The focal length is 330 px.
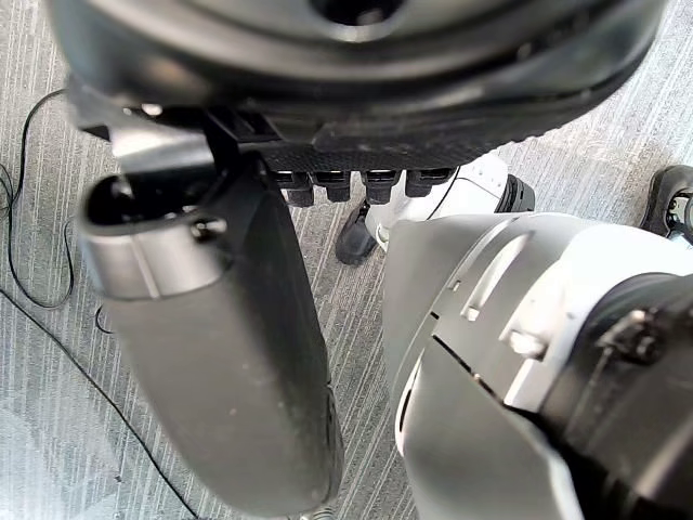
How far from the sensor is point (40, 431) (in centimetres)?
90.8

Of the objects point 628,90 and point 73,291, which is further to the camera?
point 73,291

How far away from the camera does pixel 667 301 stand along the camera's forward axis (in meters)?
0.115

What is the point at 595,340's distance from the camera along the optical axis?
121 mm

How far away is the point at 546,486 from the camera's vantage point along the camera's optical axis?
0.250 feet

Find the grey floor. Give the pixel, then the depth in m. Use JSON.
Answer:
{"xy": [48, 379], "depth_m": 0.855}

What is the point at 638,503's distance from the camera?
6.3 centimetres

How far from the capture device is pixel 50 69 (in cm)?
65.3

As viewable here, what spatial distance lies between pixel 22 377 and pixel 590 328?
4.125ft

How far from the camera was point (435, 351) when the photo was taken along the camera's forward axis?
0.143m

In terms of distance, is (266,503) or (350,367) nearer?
(266,503)

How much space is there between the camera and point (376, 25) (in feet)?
0.126

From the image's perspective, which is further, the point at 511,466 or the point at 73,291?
the point at 73,291

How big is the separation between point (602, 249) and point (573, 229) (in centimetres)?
2.4

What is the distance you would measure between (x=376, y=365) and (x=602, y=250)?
0.588 meters

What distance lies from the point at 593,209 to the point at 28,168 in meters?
1.143

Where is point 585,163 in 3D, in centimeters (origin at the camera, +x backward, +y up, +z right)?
(-55.4, 17.4, 39.3)

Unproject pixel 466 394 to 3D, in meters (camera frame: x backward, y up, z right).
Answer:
(-0.114, -0.044, 0.039)
